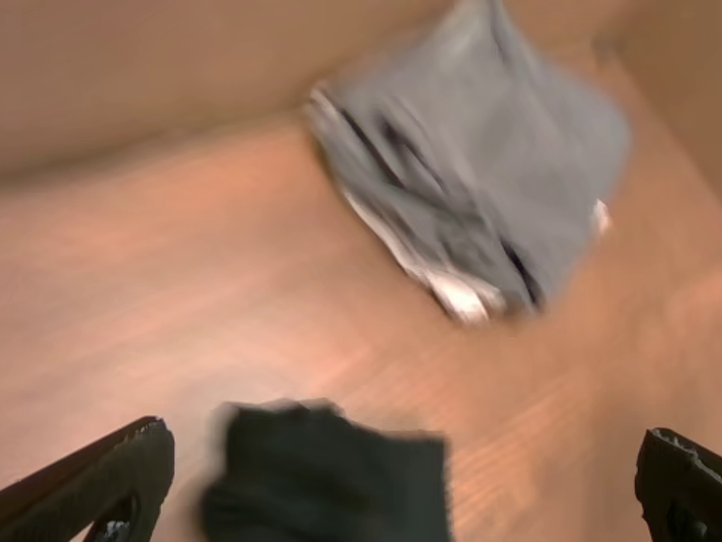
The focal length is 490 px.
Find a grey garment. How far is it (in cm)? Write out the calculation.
Position in the image: (474, 142)
Edges: (381, 59), (585, 245)
Span in pixels = √((585 − 381)² + (245 − 59)²) = 276 px
Physical span ≈ 27.8 cm
Depth = focal length × physical span ÷ span in pixels = 490 × 27.8 ÷ 276 = 49.4 cm
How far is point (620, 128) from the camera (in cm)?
53.5
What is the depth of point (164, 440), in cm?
9.4
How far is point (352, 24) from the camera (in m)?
0.459
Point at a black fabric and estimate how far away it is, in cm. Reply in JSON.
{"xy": [324, 481], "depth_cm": 35.4}
